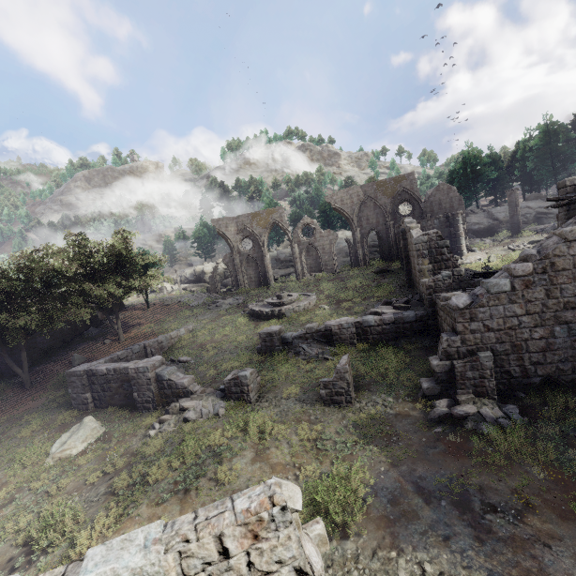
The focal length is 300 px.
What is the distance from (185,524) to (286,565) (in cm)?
127

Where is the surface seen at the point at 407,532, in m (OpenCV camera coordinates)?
(3.02, 6.18, 7.49)

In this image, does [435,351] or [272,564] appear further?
[435,351]

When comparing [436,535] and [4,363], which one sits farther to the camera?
[4,363]

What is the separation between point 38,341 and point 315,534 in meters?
32.3

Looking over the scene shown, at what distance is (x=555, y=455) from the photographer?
8.43m

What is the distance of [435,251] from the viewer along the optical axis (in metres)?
19.8

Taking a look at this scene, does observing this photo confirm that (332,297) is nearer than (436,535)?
No

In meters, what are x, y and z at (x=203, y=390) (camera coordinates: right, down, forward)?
(-4.32, 5.23, 15.18)

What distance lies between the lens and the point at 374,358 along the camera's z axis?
615 inches

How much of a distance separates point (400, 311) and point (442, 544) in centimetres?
1274

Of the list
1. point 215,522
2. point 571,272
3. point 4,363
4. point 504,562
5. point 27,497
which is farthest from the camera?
point 4,363

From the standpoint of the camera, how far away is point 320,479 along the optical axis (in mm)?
9549

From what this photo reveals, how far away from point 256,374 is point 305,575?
11.5 m

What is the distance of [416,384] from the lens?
13052 millimetres

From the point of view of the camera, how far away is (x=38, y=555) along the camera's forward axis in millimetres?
8267

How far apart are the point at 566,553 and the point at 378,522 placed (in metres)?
3.93

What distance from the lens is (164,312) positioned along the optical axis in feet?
114

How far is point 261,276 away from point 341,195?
1434 cm

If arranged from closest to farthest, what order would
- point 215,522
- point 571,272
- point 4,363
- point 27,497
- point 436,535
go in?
point 215,522, point 436,535, point 571,272, point 27,497, point 4,363

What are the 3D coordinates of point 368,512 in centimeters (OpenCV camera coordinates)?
(221, 622, 820)

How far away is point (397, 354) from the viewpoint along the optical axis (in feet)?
49.5

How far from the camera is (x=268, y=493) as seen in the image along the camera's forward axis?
3471 mm
